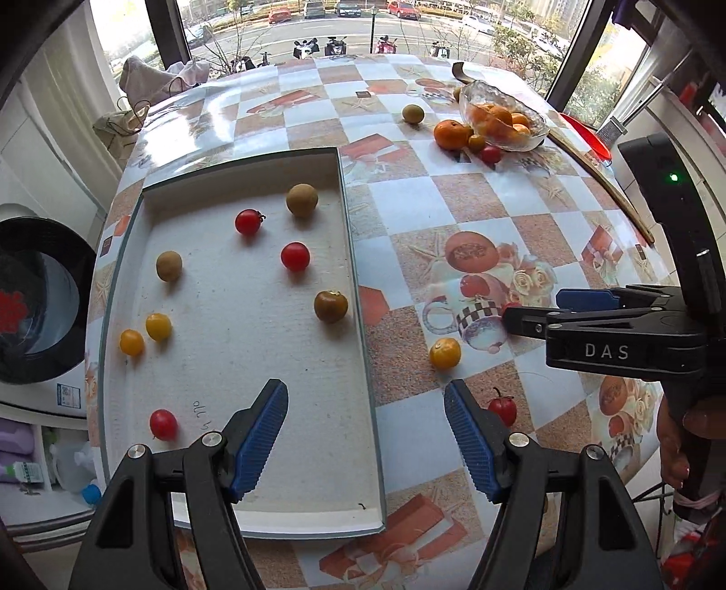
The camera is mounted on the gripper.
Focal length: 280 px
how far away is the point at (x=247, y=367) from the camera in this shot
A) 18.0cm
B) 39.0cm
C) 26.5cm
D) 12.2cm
A
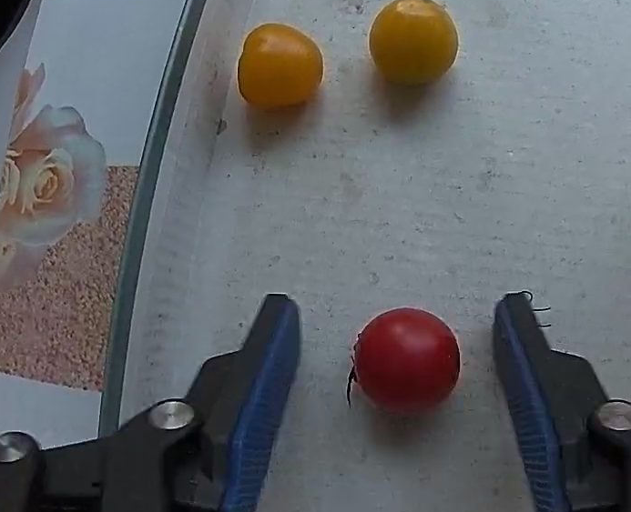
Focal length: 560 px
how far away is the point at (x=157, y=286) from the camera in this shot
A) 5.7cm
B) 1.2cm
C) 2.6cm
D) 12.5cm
D
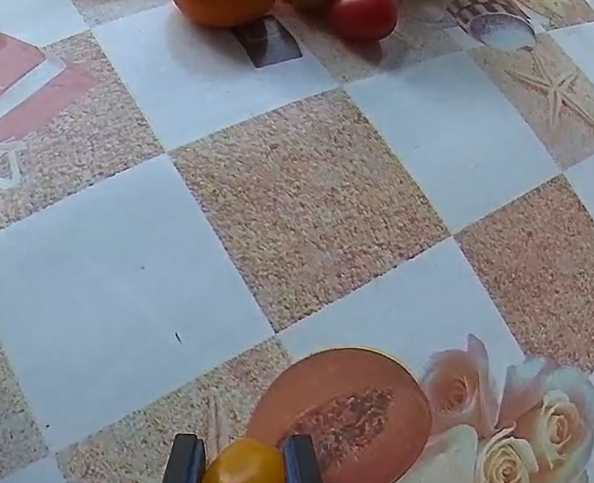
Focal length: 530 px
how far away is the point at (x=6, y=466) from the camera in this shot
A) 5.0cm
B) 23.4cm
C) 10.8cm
C
